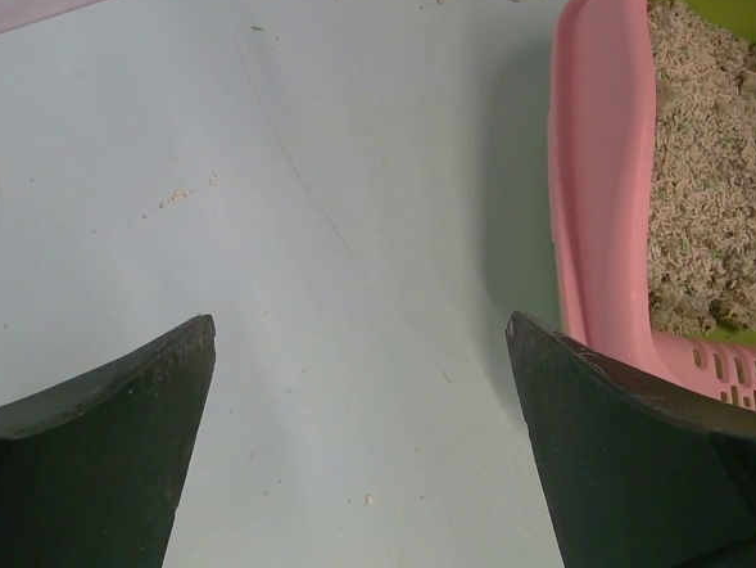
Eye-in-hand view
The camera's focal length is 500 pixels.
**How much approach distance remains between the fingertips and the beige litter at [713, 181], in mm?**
around 214 millimeters

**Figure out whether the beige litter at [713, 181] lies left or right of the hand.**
right

